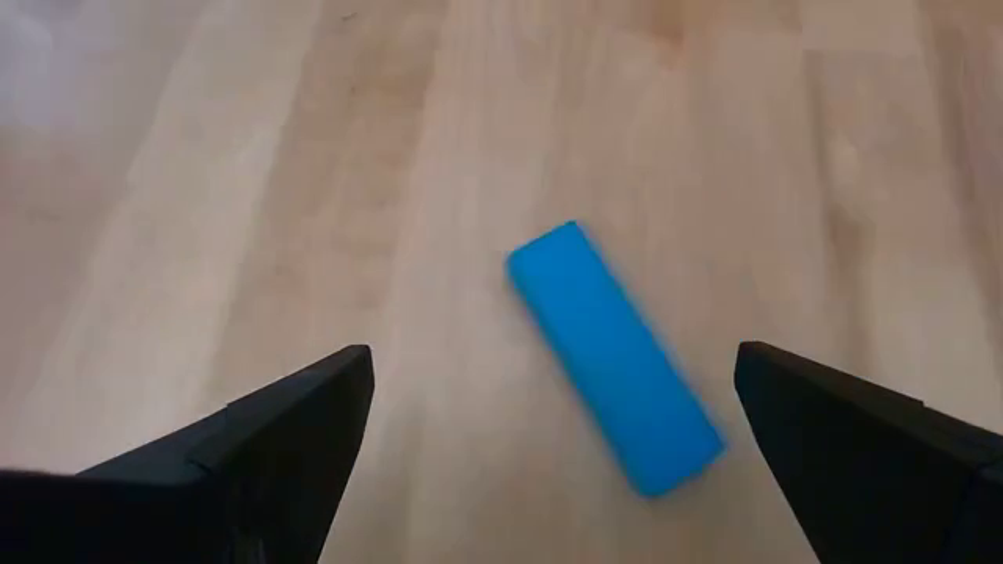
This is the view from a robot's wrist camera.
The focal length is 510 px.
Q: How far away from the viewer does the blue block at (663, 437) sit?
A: 5.2 inches
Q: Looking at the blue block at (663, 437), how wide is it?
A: 1.0 inches
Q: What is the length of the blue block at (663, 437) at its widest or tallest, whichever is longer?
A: 3.0 inches
